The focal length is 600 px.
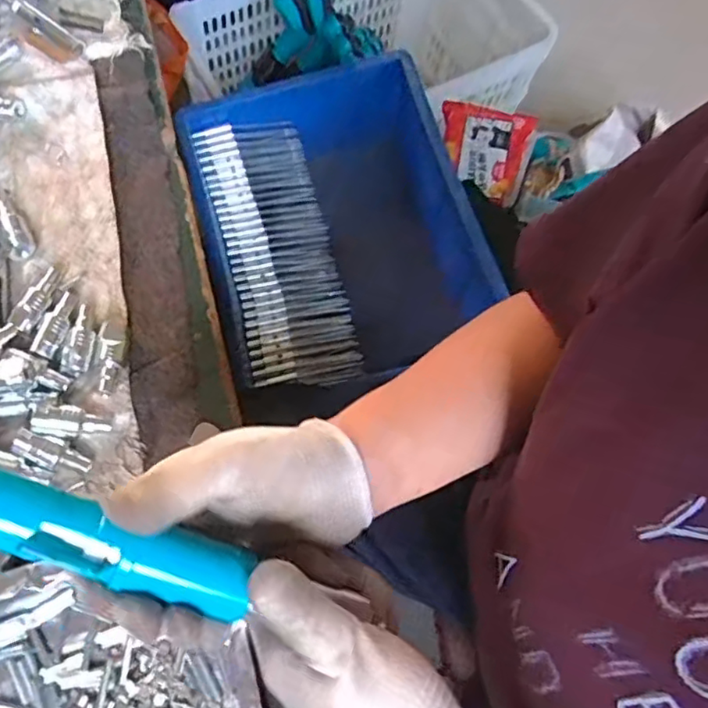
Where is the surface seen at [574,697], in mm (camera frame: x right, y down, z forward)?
(101, 162, 308)

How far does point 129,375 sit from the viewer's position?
1.356ft

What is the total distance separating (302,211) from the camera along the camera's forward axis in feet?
2.498

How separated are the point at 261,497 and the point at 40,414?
0.201 m

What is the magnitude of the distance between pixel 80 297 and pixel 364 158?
0.437 m

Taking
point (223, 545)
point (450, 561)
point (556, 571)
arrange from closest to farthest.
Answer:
point (223, 545)
point (556, 571)
point (450, 561)

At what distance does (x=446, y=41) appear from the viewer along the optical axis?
4.044 feet

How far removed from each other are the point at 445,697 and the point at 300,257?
0.566 m

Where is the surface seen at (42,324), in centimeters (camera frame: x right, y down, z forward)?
(-22.3, -2.1, 40.3)

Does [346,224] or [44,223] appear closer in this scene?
[44,223]

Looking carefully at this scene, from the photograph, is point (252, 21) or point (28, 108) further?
point (252, 21)

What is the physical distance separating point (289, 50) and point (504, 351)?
0.864 m

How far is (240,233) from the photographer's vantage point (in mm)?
727

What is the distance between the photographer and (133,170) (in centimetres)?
48.0

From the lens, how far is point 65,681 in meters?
0.340

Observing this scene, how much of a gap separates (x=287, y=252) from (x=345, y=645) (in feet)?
1.832

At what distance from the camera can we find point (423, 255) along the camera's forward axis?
27.99 inches

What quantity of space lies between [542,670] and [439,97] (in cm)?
86.7

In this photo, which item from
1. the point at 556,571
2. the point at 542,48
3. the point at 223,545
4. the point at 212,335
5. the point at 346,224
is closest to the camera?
the point at 223,545

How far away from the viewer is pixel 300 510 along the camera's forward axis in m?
0.275

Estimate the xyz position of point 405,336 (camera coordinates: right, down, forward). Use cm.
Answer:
(5.5, -2.1, 72.3)

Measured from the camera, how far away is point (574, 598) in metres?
0.298

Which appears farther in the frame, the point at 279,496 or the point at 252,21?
the point at 252,21
